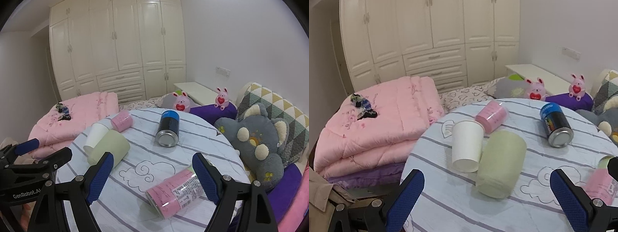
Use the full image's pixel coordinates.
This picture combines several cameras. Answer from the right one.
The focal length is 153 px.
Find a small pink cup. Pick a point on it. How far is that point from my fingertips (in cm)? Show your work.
Where the fingertips would meet: pixel (486, 166), depth ≈ 13.1 cm
Small pink cup: pixel (492, 116), depth ≈ 36.0 cm
Ahead = object depth - fingertip depth = 36.0 - 13.1 = 22.9 cm
Right of the fingertips ≈ 1.4 cm
Down from the fingertips ≈ -6.0 cm
Total distance = sqrt(ahead^2 + right^2 + down^2) = sqrt(22.9^2 + 1.4^2 + (-6.0)^2) = 23.7 cm
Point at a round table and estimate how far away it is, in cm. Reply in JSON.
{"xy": [489, 223], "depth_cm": 20.5}
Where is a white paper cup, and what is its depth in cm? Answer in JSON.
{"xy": [466, 145], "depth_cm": 27.3}
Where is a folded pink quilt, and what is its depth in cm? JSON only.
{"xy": [373, 127], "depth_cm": 65.0}
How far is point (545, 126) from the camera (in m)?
0.36
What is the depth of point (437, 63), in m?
1.71
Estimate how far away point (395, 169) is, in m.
0.71
